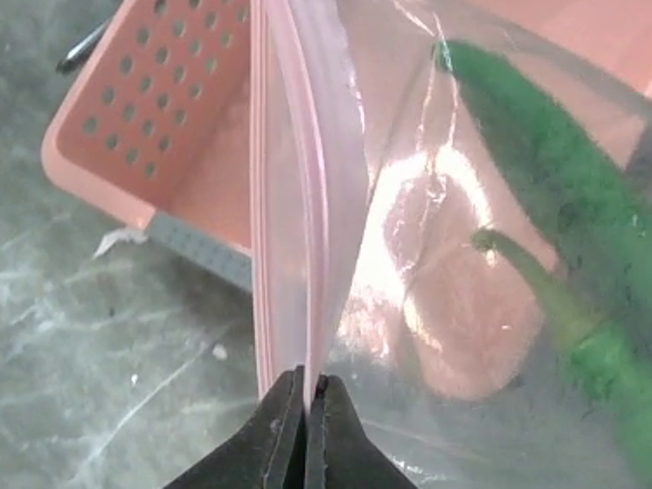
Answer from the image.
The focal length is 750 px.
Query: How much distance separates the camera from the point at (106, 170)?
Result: I'd estimate 0.335 m.
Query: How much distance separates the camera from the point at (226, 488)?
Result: I'd estimate 0.086 m.
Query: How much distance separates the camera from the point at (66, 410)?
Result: I'd estimate 0.367 m.
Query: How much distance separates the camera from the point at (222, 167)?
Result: I'd estimate 0.375 m.
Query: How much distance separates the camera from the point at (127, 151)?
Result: I'd estimate 0.344 m.
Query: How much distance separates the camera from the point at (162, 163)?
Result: I'd estimate 0.364 m.
